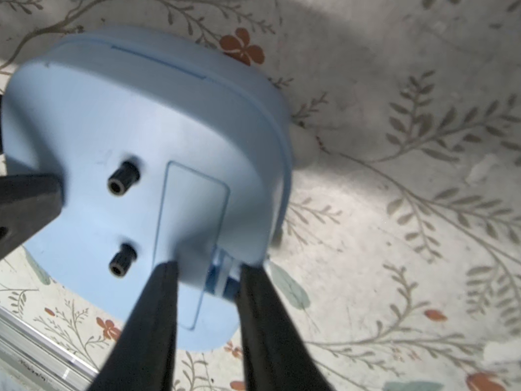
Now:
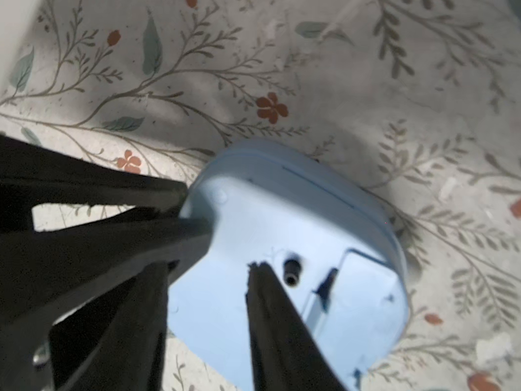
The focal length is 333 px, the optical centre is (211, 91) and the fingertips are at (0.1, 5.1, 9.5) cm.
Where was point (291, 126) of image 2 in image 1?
[268, 77]
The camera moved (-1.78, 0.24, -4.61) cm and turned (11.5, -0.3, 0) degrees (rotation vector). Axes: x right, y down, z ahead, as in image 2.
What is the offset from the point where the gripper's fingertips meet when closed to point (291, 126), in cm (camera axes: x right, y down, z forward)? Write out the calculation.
In image 1: (268, 77)
Lens distortion: small
With the camera's turn undone = (268, 77) rotated by (-11.5, 0.3, 0) degrees = (270, 144)
Parallax in x = 270 - 291 = -21 px
Pixels from centre = 270 - 211 = 59 px
Depth = (focal length * move right - pixels from centre * move ahead) / parallax = (333 * (-1.78) - 59 * (-4.61)) / (-21) = (-592.74 - (-271.99)) / (-21) = -320.75 / (-21) = 15.3 cm
Right of the camera = (x - centre x) * depth / focal length = (291 - 211) * 15.3 / 333 = 3.7 cm
Down from the camera = (y - centre y) * depth / focal length = (126 - 91) * 15.3 / 333 = 1.6 cm
Offset = (right, down, depth) - fingertips = (3.7, 1.6, 15.3) - (0.1, 5.1, 9.5) = (3.6, -3.5, 5.8) cm
Between the fingers? no
